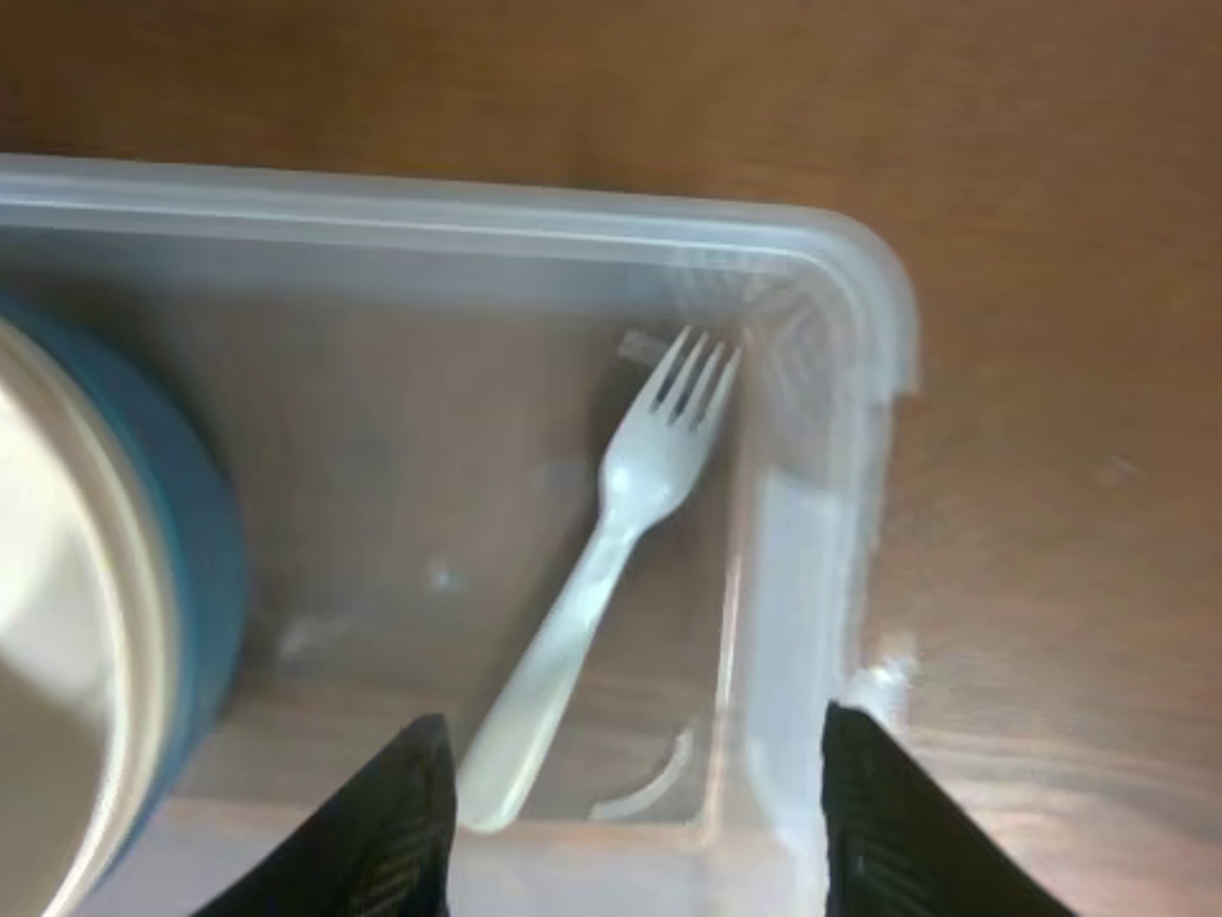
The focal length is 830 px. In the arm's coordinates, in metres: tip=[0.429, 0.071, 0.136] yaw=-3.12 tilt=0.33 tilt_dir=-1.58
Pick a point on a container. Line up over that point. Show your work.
Container: at (400, 332)
Where the gripper would land: (614, 527)
Gap right in the image ≈ -0.062 m
Gap up in the image ≈ 0.054 m
Image right, in the arm's axes = (cos(yaw), sin(yaw)) = (cos(-3.12), sin(-3.12)) = (-1.000, -0.022)
Image up, in the arm's axes = (-sin(yaw), cos(yaw)) = (0.022, -1.000)
Move = gap right × image right + gap up × image up = -0.062 × (-1.000, -0.022) + 0.054 × (0.022, -1.000) = (0.063, -0.053) m
New position = tip + move = (0.429, 0.071) + (0.063, -0.053) = (0.492, 0.018) m
Length of the move = √(0.063² + (-0.053)²) = 0.082 m
Lined up to begin with (within 0.02 m)? 0.082 ≥ 0.02, so no
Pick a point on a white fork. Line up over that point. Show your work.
White fork: at (655, 459)
Where the gripper would land: (614, 527)
Gap right in the image ≈ 0.011 m
Gap up in the image ≈ 0.019 m
Image right, in the arm's axes = (cos(yaw), sin(yaw)) = (cos(-3.12), sin(-3.12)) = (-1.000, -0.022)
Image up, in the arm's axes = (-sin(yaw), cos(yaw)) = (0.022, -1.000)
Move = gap right × image right + gap up × image up = 0.011 × (-1.000, -0.022) + 0.019 × (0.022, -1.000) = (-0.011, -0.019) m
New position = tip + move = (0.429, 0.071) + (-0.011, -0.019) = (0.418, 0.052) m
Length of the move = √((-0.011)² + (-0.019)²) = 0.022 m
Lined up to begin with (within 0.02 m)? 0.022 ≥ 0.02, so no
